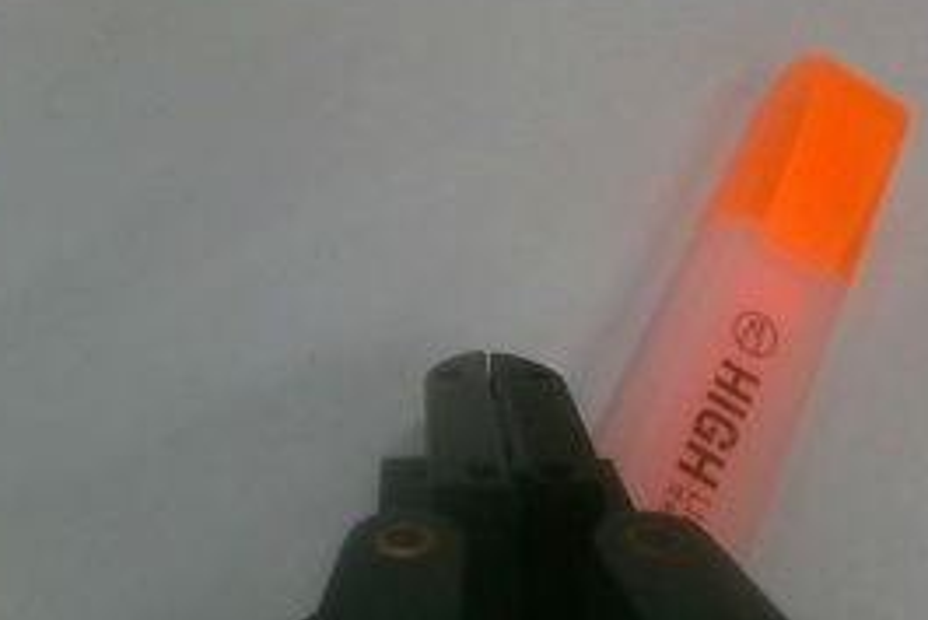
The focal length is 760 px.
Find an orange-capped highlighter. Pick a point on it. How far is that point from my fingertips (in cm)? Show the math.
Where the fingertips would meet: pixel (478, 422), depth ≈ 11.4 cm
Orange-capped highlighter: pixel (716, 390), depth ≈ 11.5 cm
Ahead = object depth − fingertip depth = 11.5 − 11.4 = 0.1 cm
Right of the fingertips ≈ 3.6 cm
Down from the fingertips ≈ -0.5 cm
Total distance = √(ahead² + right² + down²) = √(0.1² + 3.6² + (-0.5)²) = 3.6 cm
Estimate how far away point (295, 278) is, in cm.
11.8
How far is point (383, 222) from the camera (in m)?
0.12
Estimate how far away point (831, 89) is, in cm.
12.8
